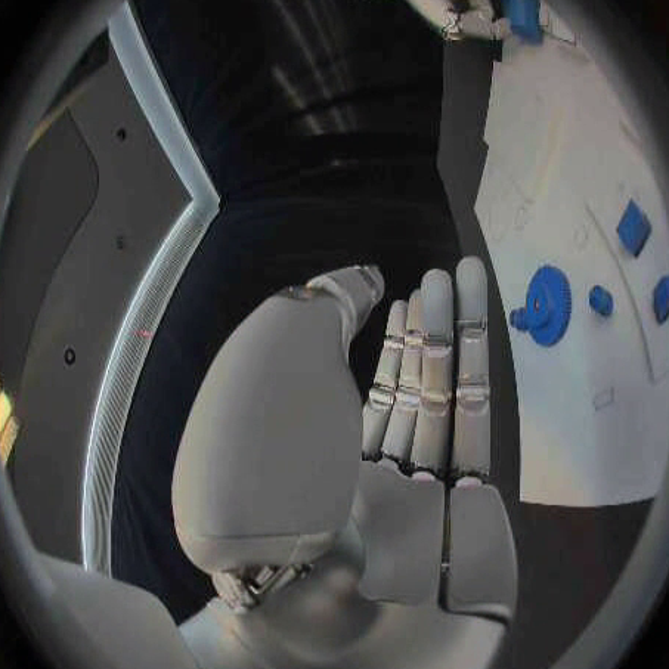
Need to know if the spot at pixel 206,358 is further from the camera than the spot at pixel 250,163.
nope

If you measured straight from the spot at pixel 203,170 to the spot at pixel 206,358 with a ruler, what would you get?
1079 mm

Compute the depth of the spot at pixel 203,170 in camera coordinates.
1071 mm

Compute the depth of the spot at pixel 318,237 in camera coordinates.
898 mm

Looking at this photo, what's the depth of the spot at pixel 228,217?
1219 mm

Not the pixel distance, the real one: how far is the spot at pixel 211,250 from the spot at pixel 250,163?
517 mm

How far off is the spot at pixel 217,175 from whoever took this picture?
1144 mm

